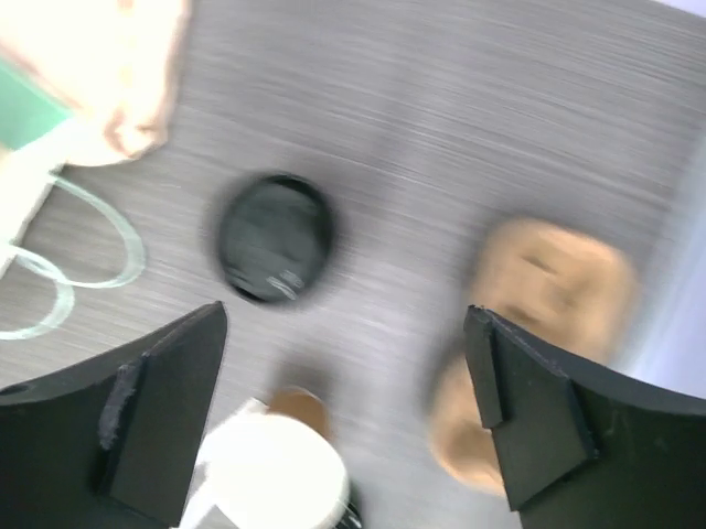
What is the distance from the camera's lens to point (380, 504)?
39.3 cm

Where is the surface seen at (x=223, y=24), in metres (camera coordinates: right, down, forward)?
(-0.108, -0.197, 0.352)

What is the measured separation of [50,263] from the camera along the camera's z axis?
375mm

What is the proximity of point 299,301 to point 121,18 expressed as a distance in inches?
10.44

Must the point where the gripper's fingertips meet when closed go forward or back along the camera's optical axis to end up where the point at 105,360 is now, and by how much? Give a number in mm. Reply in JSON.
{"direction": "back", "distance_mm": 57}

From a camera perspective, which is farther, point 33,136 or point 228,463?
point 33,136

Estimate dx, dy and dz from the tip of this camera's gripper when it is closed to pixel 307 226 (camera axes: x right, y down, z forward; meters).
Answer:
(-0.026, -0.041, 0.117)

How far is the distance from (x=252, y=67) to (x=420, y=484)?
39.3 cm

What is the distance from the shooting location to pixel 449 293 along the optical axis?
37.3 cm

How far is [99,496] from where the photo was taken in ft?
0.253

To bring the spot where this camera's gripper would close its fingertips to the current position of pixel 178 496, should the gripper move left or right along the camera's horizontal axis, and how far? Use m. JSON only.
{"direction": "left", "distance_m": 0.042}

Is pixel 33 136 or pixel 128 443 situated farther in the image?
pixel 33 136

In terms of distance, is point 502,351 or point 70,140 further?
point 70,140

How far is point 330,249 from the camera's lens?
269mm

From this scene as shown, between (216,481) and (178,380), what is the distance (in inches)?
9.02

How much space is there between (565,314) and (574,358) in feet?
0.978

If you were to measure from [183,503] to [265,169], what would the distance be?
0.953ft

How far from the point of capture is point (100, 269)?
1.231 ft

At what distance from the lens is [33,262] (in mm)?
375

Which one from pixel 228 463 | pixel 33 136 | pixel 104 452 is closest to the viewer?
pixel 104 452

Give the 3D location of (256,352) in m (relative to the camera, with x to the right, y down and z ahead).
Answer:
(-0.087, 0.078, 0.381)

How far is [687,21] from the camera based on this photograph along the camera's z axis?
0.348m

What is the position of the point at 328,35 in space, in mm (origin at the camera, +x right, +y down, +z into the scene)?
(-22, -188, 352)

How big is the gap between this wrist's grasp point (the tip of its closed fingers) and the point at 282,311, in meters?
0.236

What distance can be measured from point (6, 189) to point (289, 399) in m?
0.300

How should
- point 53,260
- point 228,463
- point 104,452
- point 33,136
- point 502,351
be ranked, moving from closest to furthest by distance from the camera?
point 104,452
point 502,351
point 228,463
point 33,136
point 53,260

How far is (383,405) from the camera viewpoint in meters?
0.384
